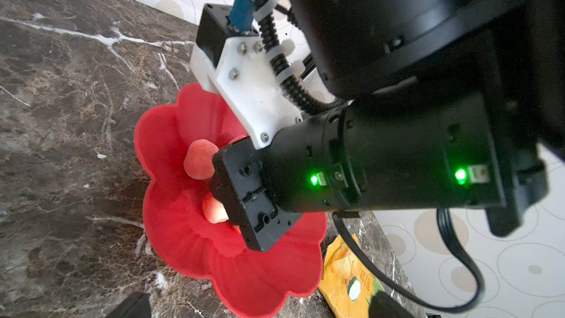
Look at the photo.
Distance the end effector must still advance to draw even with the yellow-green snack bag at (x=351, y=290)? About 16.6 cm along the axis.
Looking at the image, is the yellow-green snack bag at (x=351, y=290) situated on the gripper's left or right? Right, judging by the image.
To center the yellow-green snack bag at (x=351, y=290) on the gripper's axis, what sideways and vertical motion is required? Move 13.9 cm right and 20.6 cm down.
